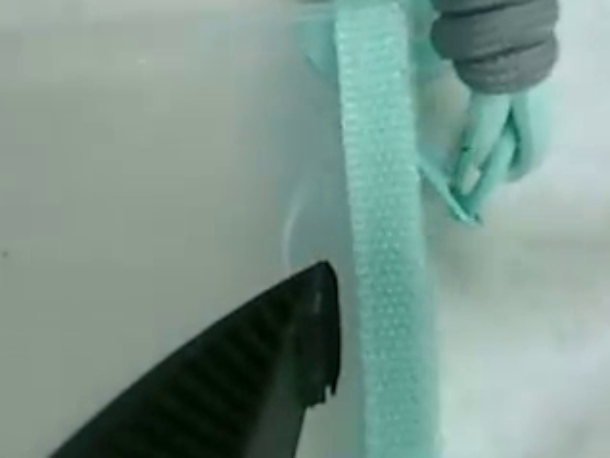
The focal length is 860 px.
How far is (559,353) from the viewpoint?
0.152 meters

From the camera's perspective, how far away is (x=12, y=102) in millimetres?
169

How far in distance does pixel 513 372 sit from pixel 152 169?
0.249 feet

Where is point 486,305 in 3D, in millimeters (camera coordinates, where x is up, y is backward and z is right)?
(-14, -155, 33)

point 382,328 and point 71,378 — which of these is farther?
point 71,378

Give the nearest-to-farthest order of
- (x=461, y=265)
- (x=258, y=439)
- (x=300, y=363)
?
(x=258, y=439), (x=300, y=363), (x=461, y=265)

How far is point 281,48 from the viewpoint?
0.159 m

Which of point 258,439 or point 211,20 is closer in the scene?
point 258,439

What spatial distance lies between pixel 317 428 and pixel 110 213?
0.055 metres

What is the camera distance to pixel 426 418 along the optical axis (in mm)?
137

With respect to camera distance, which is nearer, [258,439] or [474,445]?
[258,439]

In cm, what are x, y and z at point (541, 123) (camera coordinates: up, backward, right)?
(1.6, -13.0, 3.6)

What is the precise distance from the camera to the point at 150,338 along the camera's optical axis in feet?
0.538

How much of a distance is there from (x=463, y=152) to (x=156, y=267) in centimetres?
6.4

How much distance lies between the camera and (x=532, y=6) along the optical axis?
115 millimetres

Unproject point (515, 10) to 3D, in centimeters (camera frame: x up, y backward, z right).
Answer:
(3.0, -11.5, 2.9)

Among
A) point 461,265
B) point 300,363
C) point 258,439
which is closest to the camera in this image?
point 258,439

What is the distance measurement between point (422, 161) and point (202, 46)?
0.163ft

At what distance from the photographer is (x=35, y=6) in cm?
16.8

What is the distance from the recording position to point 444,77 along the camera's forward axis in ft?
0.496

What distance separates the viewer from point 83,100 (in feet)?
0.546

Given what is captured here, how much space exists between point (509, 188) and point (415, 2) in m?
0.037
